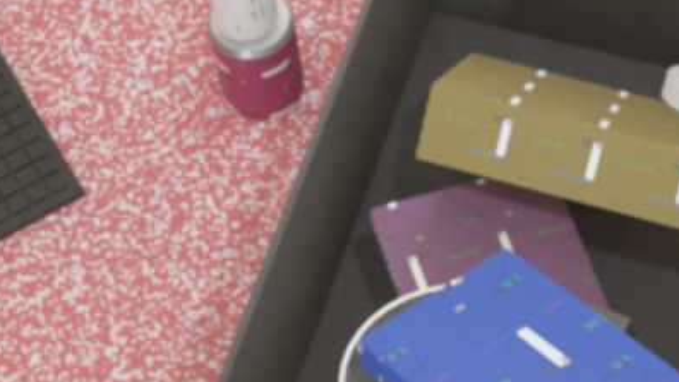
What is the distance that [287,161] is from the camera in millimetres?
1669

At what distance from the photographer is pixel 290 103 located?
5.510 ft

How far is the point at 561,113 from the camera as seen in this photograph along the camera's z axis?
1.417m

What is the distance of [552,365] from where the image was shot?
1326mm

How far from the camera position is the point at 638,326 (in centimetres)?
156.8

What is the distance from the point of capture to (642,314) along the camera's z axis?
5.161 feet

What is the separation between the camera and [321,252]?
1.530 m
